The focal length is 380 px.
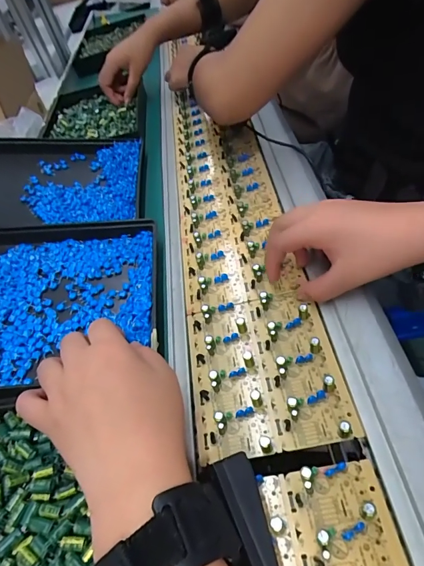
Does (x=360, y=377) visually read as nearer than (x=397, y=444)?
No

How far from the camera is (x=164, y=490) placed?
0.607ft

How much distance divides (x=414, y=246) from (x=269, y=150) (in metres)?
0.279

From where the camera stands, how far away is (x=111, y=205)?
18.35 inches

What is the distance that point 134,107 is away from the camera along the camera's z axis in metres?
0.652

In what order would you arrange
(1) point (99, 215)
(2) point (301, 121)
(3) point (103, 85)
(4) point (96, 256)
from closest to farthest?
(4) point (96, 256) → (1) point (99, 215) → (3) point (103, 85) → (2) point (301, 121)

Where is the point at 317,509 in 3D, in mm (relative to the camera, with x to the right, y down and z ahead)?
(68, 147, 244)

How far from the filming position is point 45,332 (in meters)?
0.339

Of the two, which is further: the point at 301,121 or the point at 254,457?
the point at 301,121

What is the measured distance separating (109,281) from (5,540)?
0.221 meters

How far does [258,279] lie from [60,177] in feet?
1.091

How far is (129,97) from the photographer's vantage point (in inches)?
26.20

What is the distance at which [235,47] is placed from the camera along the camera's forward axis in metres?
0.384

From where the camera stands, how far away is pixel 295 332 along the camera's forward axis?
331 millimetres

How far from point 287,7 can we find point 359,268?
0.854 ft

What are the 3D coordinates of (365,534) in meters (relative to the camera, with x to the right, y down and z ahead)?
(0.094, 0.154, 0.231)

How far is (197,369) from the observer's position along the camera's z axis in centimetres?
32.8

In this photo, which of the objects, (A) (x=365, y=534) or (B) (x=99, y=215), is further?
(B) (x=99, y=215)

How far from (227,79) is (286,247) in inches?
8.27

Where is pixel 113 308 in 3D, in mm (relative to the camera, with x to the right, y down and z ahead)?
(-95, 24, 363)

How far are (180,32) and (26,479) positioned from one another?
700 mm

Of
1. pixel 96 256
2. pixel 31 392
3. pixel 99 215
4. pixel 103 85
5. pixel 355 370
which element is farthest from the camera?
pixel 103 85

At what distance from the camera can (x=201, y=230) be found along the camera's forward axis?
0.449 m
